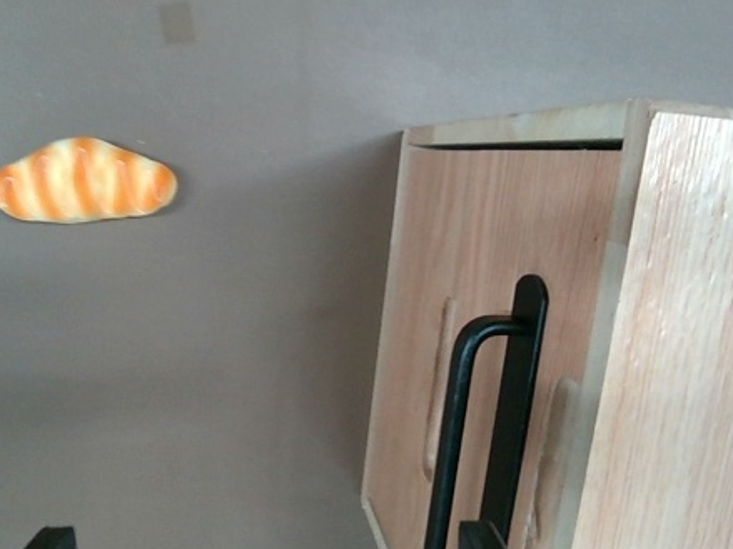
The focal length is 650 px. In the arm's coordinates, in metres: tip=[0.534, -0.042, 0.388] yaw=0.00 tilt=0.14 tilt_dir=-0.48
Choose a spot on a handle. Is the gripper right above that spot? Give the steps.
Handle: at (525, 329)
Spot straight below the gripper: (235, 253)
Gap right in the image ≈ 0.126 m
Gap up in the image ≈ 0.005 m, after correcting for the viewing angle (in raw pixels, the point is below the landing spot)
Image right, in the arm's axes = (cos(yaw), sin(yaw)) = (cos(0.00), sin(0.00)) = (1.000, 0.000)
Image up, in the arm's axes = (-sin(yaw), cos(yaw)) = (0.000, 1.000)
Move = gap right * image right + gap up * image up = 0.126 * (1.000, 0.000) + 0.005 * (0.000, 1.000) = (0.126, 0.005) m
Goal = tip + move = (0.534, -0.042) + (0.126, 0.005) = (0.660, -0.037) m
Length of the move = sqrt(0.126^2 + 0.005^2) = 0.126 m
Lined up (within 0.02 m)? 0.126 >= 0.02, so no
